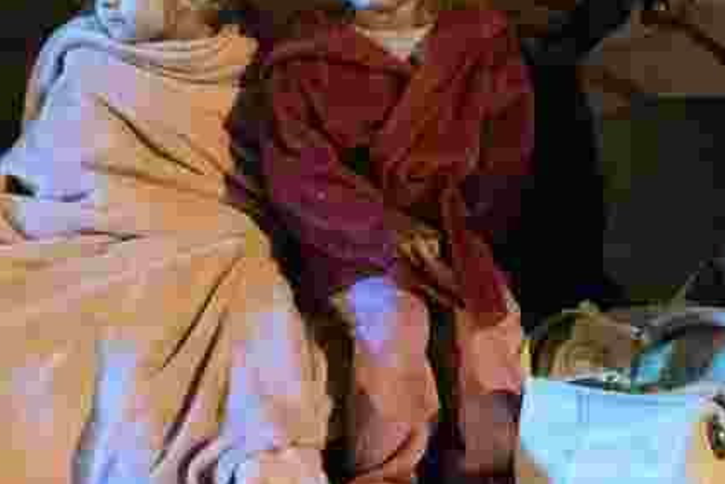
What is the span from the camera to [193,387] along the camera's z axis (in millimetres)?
3504

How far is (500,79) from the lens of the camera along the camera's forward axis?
3705 mm

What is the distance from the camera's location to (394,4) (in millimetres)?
3724

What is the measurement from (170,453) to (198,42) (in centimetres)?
79

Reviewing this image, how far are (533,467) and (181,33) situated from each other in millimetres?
1054

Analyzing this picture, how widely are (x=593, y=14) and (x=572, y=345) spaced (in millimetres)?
794

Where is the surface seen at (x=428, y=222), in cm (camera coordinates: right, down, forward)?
(11, -3, 363)

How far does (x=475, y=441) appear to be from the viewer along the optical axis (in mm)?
3543

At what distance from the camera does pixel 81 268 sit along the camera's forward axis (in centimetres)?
355

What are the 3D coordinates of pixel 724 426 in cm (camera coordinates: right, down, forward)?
(54, 28, 317)

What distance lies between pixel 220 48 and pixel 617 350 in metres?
0.90

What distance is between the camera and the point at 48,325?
3.48 metres

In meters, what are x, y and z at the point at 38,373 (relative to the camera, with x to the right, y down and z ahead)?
(-0.52, 0.21, 3.45)

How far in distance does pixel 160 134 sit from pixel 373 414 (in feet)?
2.09

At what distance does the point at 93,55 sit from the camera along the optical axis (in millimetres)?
3807

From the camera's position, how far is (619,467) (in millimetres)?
3208

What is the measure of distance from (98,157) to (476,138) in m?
0.66

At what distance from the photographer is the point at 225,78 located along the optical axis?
12.5 ft
